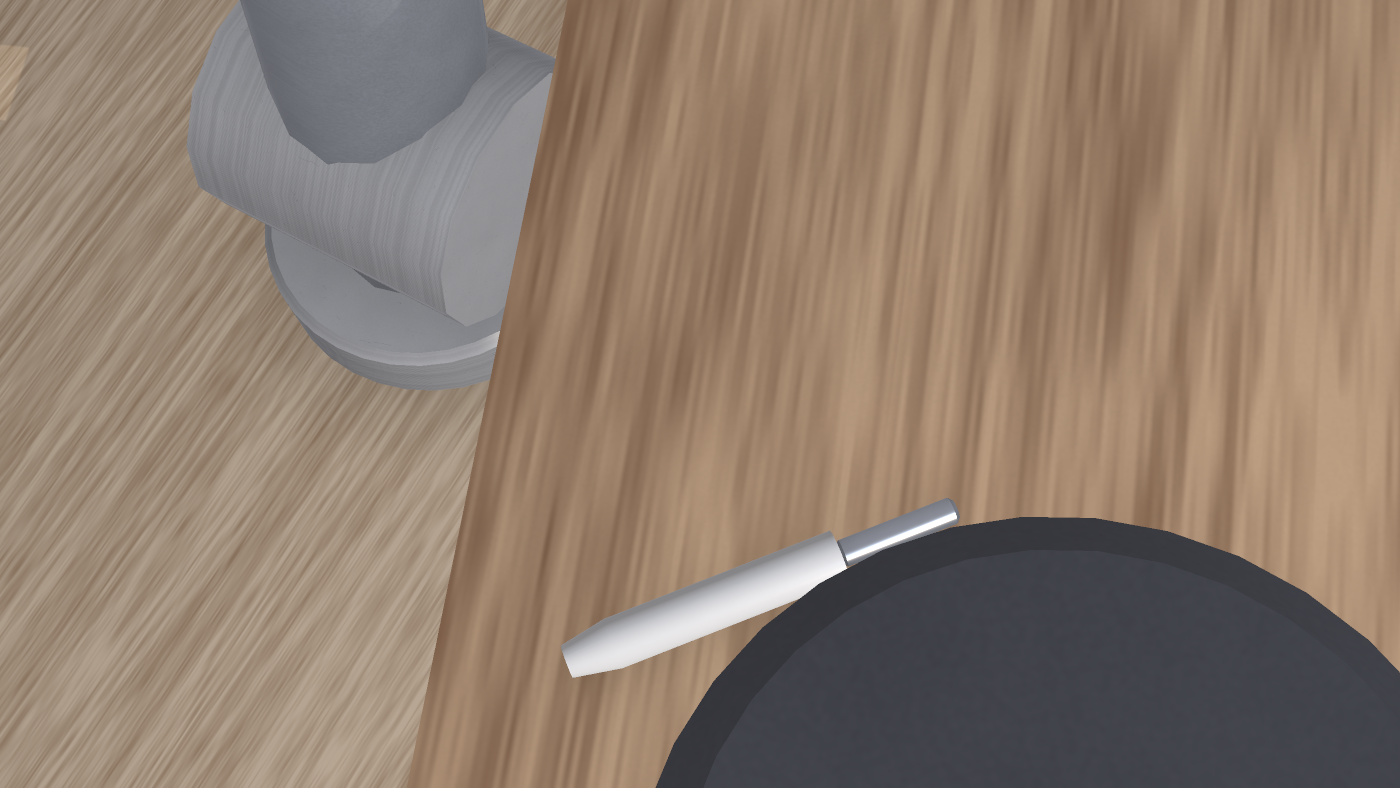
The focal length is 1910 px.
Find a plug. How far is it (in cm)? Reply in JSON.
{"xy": [740, 593], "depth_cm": 26.7}
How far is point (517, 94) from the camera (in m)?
0.699
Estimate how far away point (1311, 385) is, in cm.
27.9
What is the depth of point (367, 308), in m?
0.793
